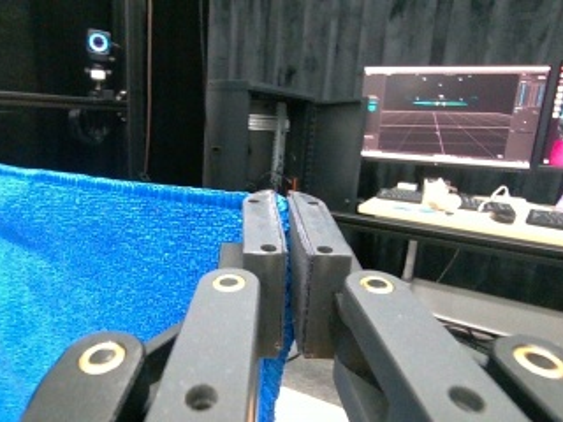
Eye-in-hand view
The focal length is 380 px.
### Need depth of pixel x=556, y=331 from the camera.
around 145.6 cm

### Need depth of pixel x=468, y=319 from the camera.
around 157.5 cm

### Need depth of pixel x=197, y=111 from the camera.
around 146.7 cm

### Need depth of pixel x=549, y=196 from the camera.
around 166.3 cm

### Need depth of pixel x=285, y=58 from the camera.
around 217.0 cm

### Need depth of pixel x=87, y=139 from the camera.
around 136.1 cm

